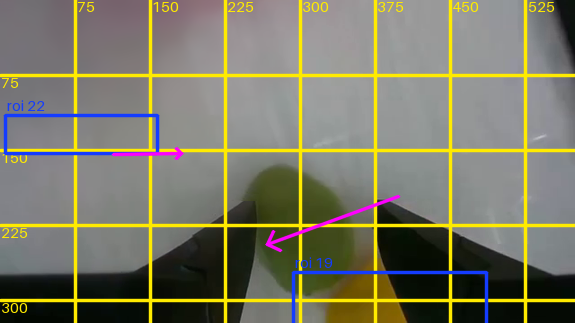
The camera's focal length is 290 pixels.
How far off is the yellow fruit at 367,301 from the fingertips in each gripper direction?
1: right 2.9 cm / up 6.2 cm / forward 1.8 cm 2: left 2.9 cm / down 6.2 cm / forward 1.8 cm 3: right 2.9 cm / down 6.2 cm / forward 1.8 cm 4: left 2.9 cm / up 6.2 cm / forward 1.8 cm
3
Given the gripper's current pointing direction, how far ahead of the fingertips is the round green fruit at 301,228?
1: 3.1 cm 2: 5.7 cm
1
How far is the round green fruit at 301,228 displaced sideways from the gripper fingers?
Left 0.5 cm.
